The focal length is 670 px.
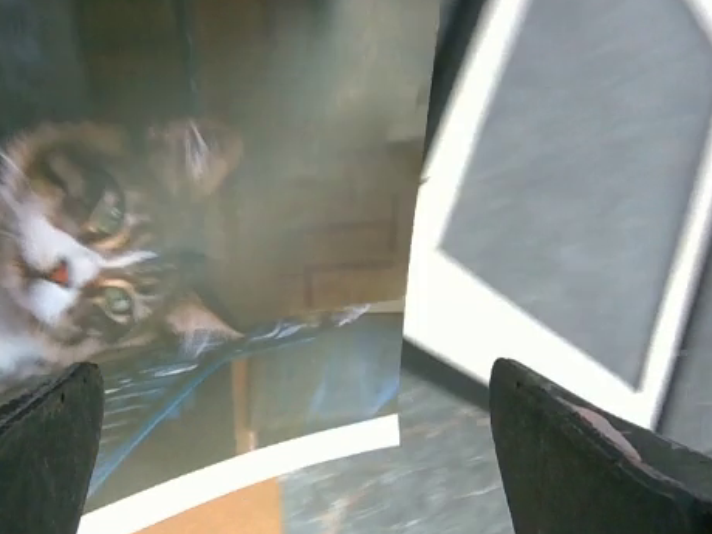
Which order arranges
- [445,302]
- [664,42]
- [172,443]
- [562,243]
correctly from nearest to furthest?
[172,443], [445,302], [562,243], [664,42]

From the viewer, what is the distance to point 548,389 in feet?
0.39

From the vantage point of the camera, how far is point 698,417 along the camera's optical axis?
0.60m

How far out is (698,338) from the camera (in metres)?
0.60

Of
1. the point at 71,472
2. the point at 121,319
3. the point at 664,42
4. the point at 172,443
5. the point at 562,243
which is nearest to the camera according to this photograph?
the point at 71,472

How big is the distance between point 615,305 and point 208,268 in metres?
0.35

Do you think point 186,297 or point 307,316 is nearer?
point 186,297

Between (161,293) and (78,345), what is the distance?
41 mm

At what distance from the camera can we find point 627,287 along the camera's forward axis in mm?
523

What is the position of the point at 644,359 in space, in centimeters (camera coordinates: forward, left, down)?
(54.2, -22.6, 7.4)

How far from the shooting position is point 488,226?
42.1 cm

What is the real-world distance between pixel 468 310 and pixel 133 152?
0.735 feet

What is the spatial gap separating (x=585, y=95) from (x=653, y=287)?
0.17 meters

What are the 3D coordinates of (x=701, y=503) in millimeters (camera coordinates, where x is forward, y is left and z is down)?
(73, -37, 25)

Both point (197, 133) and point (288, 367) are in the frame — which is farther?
point (288, 367)

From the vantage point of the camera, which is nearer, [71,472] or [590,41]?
[71,472]

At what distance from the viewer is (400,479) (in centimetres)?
38.4

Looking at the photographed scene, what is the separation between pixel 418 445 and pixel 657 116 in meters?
0.33

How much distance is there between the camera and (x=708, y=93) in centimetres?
58.4

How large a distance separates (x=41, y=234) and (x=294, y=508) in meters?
0.19

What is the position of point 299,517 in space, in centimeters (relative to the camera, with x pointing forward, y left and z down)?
(34.1, 3.0, 13.0)

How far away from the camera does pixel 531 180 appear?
0.45 meters

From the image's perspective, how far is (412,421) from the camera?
1.277 feet
